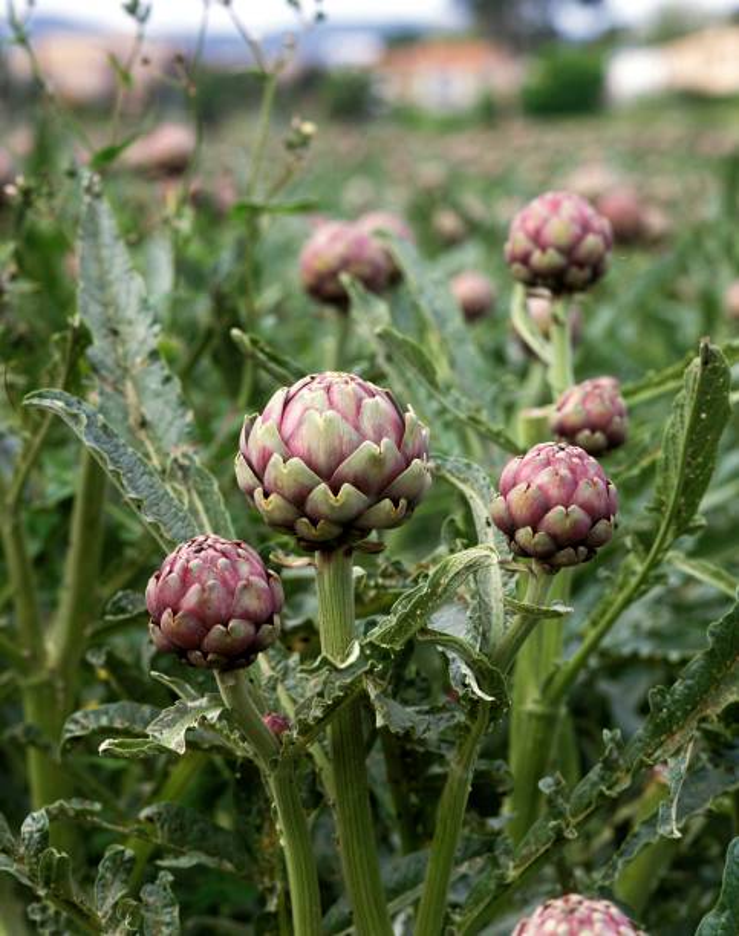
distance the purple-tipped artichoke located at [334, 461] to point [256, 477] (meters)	0.04
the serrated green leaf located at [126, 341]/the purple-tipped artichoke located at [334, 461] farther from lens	serrated green leaf
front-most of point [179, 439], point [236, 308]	point [179, 439]
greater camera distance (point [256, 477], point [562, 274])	point [562, 274]
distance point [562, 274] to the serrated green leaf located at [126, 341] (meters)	0.29
